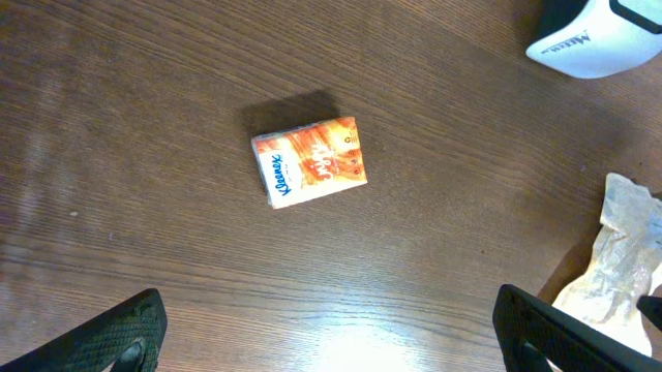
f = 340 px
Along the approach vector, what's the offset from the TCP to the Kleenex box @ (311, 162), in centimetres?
15.3 centimetres

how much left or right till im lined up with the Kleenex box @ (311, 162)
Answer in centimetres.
Left by 1.3 centimetres

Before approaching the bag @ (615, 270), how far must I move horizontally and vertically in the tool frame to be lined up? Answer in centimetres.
Right by 32.9 centimetres / down by 18.4 centimetres

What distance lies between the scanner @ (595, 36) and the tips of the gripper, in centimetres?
30.5 centimetres

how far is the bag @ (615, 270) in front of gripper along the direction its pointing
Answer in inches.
9.2 inches

